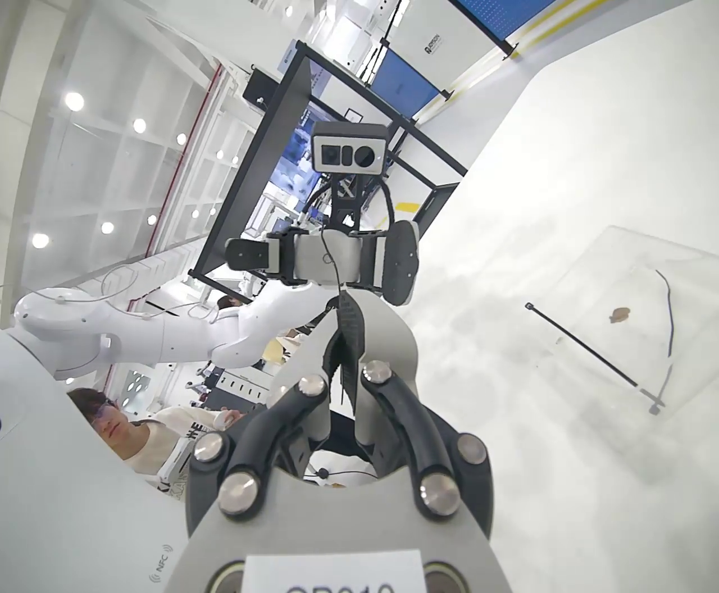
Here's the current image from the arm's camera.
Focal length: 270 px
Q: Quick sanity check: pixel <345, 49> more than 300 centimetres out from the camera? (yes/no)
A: yes
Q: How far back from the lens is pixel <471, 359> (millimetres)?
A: 290 millimetres
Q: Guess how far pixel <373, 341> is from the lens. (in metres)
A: 0.097 metres
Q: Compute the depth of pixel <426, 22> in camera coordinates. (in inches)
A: 78.2 inches
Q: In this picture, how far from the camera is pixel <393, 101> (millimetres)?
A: 2777 millimetres
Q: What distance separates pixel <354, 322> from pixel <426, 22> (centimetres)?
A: 286.0 centimetres
